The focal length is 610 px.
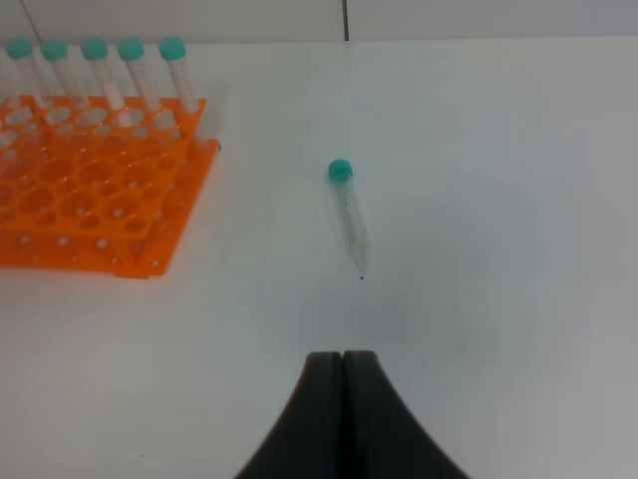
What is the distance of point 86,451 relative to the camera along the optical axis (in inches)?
15.72

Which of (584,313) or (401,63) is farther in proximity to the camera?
(401,63)

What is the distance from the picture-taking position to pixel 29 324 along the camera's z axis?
0.470m

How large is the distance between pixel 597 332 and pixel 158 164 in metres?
0.365

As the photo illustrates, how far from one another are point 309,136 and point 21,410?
0.340m

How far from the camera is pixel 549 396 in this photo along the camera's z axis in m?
0.399

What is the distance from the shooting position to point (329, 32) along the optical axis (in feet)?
2.307

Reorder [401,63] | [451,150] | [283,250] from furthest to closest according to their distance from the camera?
[401,63], [451,150], [283,250]

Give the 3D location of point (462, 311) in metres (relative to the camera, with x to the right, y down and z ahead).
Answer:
(0.104, 0.052, 0.446)

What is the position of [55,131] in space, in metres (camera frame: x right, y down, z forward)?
(-0.247, -0.102, 0.571)

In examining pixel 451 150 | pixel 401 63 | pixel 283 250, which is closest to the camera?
pixel 283 250

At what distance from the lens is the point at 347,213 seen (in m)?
0.522

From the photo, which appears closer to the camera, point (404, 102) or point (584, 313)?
point (584, 313)

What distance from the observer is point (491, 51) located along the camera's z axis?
2.182ft

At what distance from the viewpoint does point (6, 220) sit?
1.615 feet

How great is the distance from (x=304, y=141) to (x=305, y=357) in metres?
0.240

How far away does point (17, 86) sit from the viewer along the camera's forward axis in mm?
652

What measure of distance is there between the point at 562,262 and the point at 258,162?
28.1cm

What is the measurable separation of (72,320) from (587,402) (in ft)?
1.221

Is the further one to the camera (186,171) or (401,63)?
(401,63)

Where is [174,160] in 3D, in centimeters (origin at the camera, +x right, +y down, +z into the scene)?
(-12.3, -6.7, 51.3)

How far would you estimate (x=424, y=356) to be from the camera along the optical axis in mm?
425

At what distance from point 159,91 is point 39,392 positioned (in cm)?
35.5
